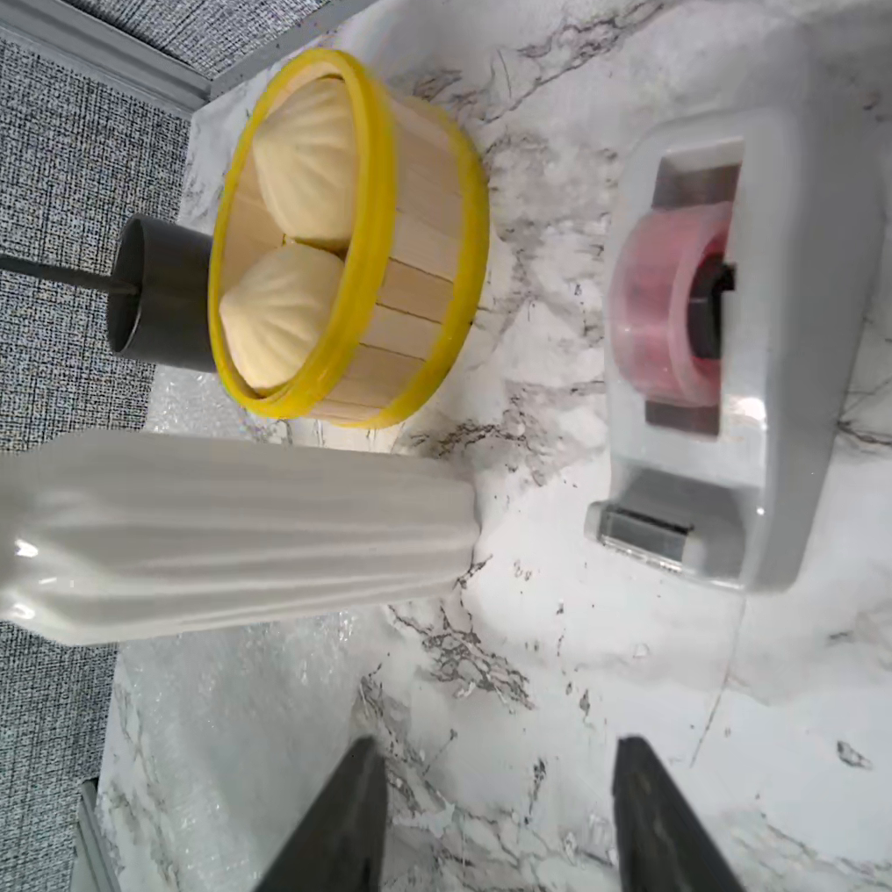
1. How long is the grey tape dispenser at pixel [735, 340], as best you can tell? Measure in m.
0.162 metres
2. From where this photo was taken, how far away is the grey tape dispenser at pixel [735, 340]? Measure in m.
0.143 metres
